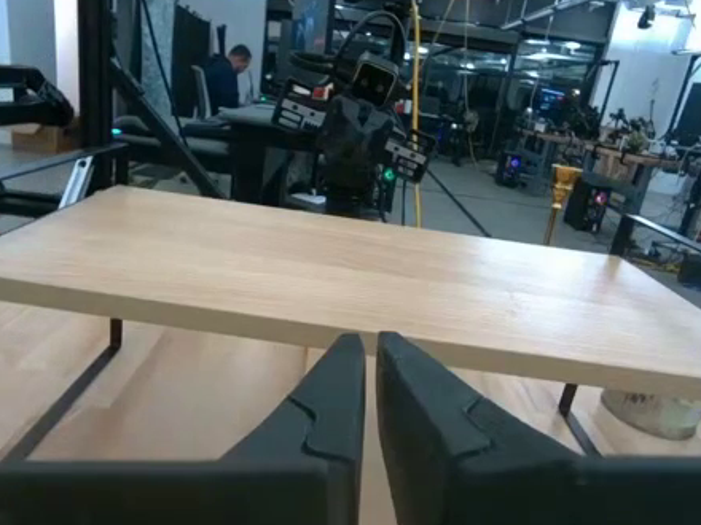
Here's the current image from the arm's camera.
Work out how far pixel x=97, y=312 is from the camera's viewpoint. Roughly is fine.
22 cm
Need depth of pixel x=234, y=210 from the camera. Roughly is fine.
38 cm
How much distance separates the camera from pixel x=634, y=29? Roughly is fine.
478 cm
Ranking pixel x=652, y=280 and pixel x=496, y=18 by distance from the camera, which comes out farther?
pixel x=496, y=18
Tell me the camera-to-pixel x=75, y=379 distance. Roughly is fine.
39 cm
